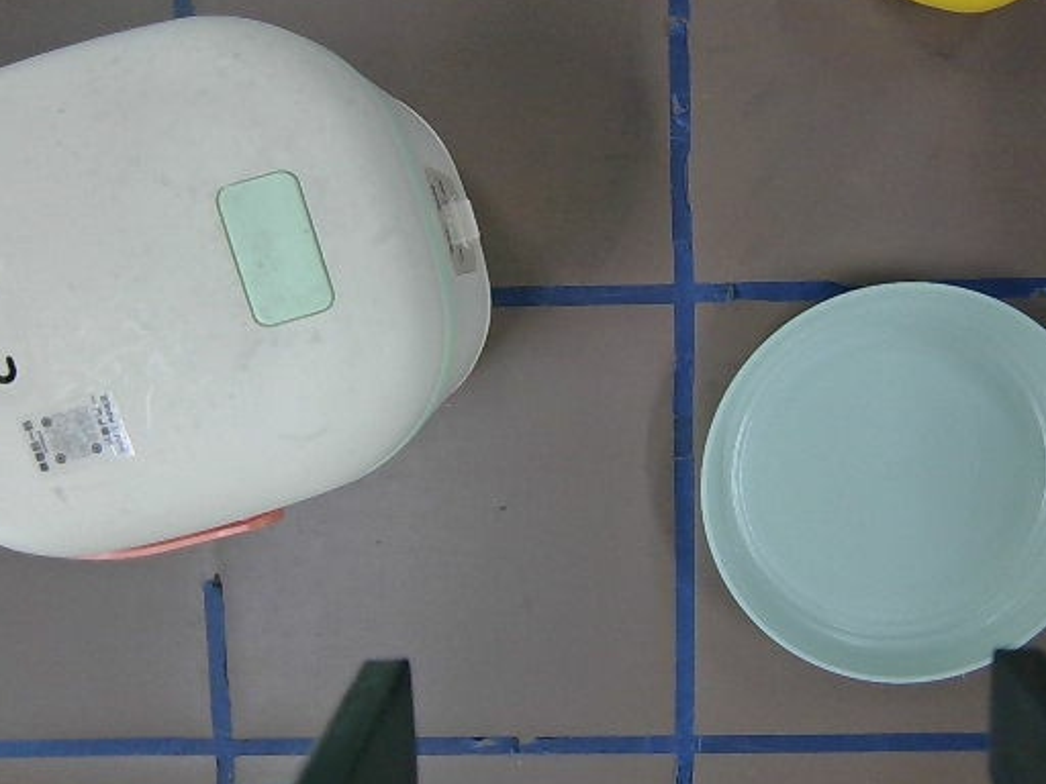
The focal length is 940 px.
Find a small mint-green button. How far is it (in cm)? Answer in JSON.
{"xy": [264, 209], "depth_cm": 29.3}
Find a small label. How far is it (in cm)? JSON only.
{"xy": [86, 431], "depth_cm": 30.0}
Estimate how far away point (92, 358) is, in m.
0.297
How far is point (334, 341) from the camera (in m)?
0.301
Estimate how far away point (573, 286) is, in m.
0.483
